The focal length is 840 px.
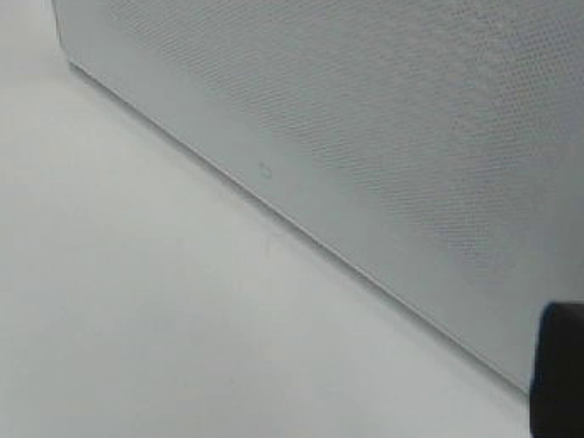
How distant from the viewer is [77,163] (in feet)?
1.56

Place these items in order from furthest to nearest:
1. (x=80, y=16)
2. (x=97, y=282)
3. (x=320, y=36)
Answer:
1. (x=80, y=16)
2. (x=97, y=282)
3. (x=320, y=36)

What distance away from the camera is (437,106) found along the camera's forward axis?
325 mm

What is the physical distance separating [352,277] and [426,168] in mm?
105

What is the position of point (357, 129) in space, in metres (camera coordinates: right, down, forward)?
(0.028, -0.039, 0.365)

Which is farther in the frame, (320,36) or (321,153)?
(321,153)

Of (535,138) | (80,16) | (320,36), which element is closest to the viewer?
(535,138)

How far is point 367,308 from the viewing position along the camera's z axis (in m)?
0.43

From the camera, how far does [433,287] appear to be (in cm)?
40.1

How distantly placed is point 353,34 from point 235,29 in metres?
0.07

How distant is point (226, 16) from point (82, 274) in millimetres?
154

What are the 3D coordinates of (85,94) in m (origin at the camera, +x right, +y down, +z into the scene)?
(-0.129, -0.078, 0.512)

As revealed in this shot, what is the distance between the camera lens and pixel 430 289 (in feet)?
1.32

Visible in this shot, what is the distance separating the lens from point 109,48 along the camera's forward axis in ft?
1.55

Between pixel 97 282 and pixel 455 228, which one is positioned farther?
pixel 97 282

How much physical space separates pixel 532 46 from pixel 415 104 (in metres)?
0.06

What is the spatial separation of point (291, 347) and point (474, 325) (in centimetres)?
8.5

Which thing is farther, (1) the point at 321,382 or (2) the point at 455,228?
(1) the point at 321,382

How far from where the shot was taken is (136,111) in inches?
19.90

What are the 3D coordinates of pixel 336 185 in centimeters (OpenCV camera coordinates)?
(2.1, -1.6, 40.3)

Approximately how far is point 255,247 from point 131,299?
0.235 ft

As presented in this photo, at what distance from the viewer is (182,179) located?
0.47 metres

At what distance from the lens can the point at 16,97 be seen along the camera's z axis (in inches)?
19.96
